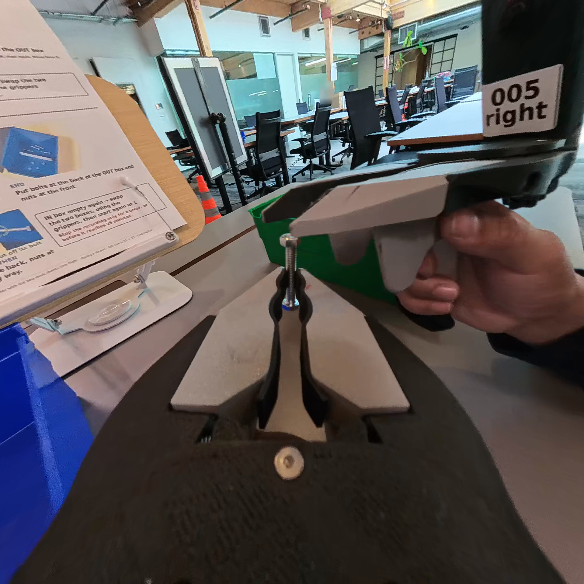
Question: Nearer to camera: the point at [378, 135], or the point at [489, 397]?
Answer: the point at [489, 397]

Question: Depth reading at the point at [274, 232]?
Answer: 0.398 m

Question: If you stretched a string from the point at [160, 197] straight to the point at [422, 140], how long would it be?
Answer: 1.664 m

Question: delta depth the point at [160, 197] vs the point at [69, 270]?
Answer: 0.072 m

Question: Estimate how far from the lens the point at [222, 265] is.
Answer: 0.489 m

